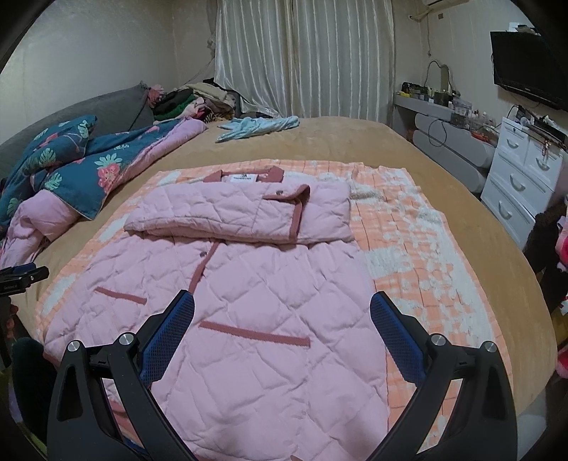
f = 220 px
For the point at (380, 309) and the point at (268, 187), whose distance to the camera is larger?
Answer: point at (268, 187)
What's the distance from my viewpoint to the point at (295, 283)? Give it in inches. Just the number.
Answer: 12.1
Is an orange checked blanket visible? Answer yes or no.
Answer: Yes.
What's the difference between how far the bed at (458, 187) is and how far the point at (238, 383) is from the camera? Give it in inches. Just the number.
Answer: 14.9
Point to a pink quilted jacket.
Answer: (248, 294)
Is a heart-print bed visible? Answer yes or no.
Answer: No.
